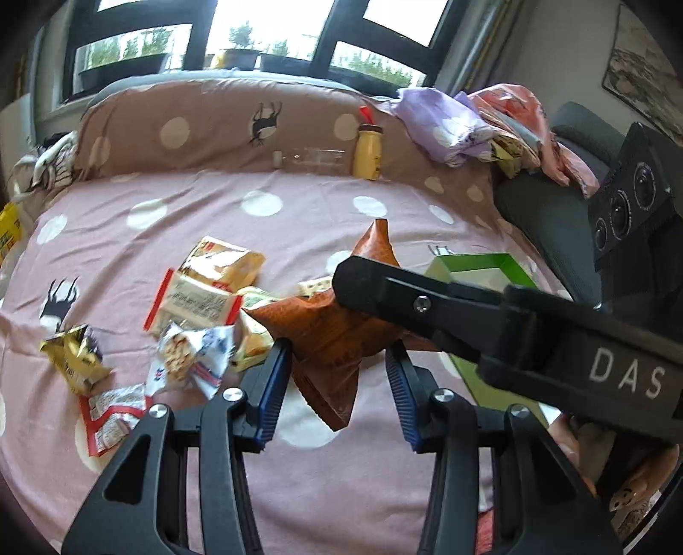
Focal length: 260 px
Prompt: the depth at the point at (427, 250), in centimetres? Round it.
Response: I'd estimate 44 centimetres.

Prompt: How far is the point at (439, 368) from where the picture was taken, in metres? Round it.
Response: Roughly 0.28 metres from the viewpoint.

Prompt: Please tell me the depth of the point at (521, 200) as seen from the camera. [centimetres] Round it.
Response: The depth is 74 centimetres.

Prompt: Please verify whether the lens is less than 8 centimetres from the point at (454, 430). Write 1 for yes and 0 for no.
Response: 1

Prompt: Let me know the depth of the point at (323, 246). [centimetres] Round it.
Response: About 37 centimetres.

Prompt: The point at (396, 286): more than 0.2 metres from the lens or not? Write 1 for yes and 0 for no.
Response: 0

